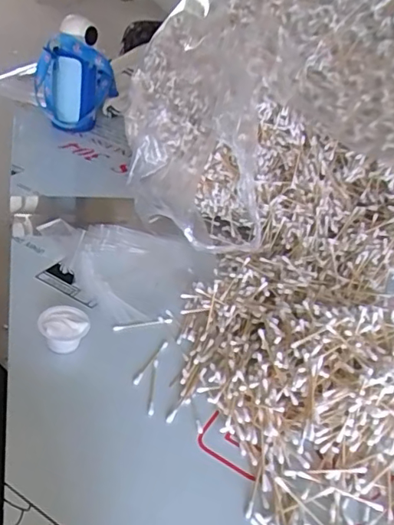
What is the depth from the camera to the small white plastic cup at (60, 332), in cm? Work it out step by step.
Edge pixels: (37, 326), (90, 326)
True span across the view ~ 5.8 cm
Span in pixels = 90 - 37 = 53 px
Focal length ~ 530 px
Distance from the camera = focal length * true span / span in pixels = 530 * 5.8 / 53 = 58.0 cm
